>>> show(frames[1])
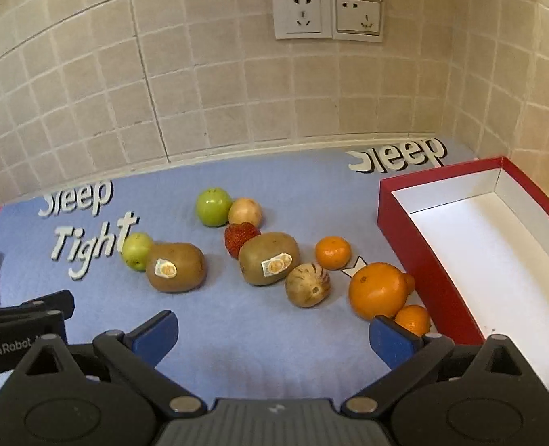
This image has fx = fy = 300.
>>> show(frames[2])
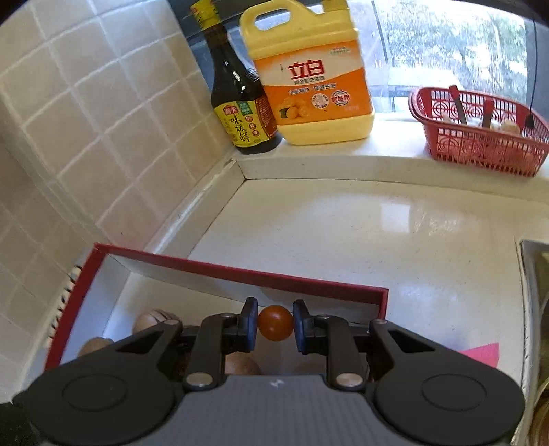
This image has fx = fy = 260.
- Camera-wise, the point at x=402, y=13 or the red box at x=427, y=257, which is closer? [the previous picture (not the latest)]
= red box at x=427, y=257
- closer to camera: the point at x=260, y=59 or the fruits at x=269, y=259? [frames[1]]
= fruits at x=269, y=259
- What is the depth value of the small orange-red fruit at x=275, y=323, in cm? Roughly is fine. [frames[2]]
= 12
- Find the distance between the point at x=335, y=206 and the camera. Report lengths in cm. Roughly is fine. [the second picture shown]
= 33
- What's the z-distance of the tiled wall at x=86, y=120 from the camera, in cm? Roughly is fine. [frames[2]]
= 20
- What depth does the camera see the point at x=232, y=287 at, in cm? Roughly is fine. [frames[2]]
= 19
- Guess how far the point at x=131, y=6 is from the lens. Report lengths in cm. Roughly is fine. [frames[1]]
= 33
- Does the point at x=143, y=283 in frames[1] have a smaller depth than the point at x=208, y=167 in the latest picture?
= yes
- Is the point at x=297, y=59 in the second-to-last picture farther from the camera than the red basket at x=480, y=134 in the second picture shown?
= yes
